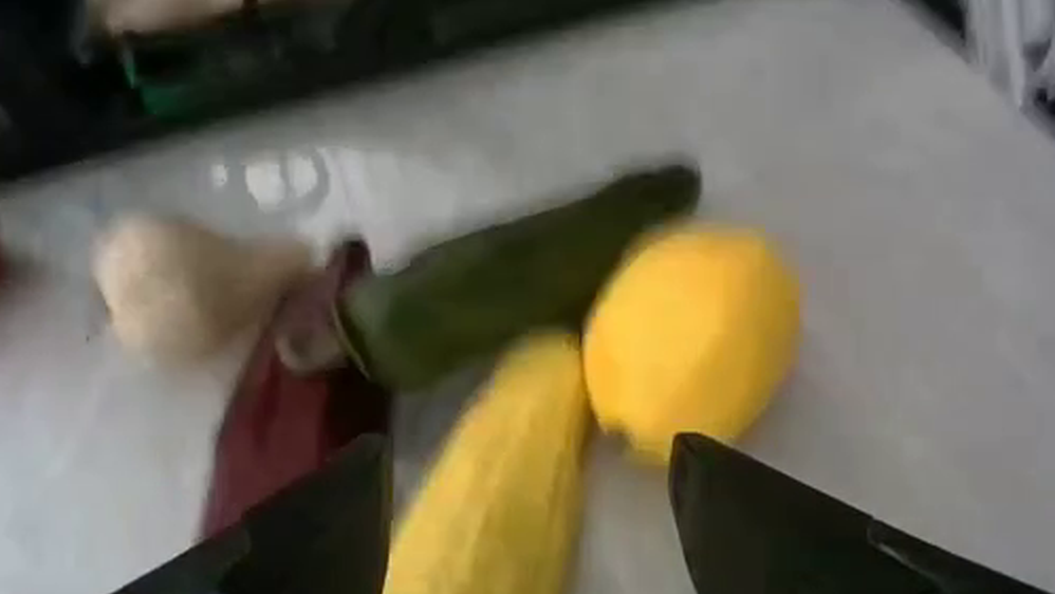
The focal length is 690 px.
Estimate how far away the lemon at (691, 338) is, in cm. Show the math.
Physical size ≈ 5.7 cm
Endpoints: (626, 436), (759, 237)
Apparent size = √((759 − 626)² + (436 − 237)²) = 239 px
Distance from the camera = focal length × physical size / apparent size = 690 × 5.7 / 239 = 16.5 cm
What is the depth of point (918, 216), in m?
0.22
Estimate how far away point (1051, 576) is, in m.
0.16
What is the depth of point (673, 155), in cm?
24.7
